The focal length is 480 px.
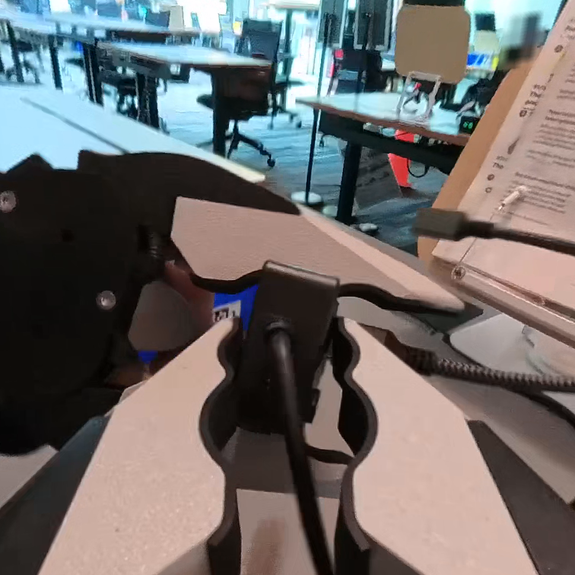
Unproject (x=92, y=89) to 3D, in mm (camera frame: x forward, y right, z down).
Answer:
(4690, -1767, -1704)

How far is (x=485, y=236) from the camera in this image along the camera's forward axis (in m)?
0.268

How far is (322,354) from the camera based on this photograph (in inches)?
5.18

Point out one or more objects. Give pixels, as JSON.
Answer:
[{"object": "smooth black cable", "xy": [304, 459]}]

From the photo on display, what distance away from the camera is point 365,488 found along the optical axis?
2.90 inches

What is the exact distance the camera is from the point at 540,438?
0.416 m

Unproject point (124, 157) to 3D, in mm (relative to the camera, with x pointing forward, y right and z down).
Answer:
(161, -52, -38)

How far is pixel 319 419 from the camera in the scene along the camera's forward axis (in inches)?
16.29

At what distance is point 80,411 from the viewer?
0.147 metres

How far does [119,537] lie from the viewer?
65 millimetres

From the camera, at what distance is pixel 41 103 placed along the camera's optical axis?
5.127 ft
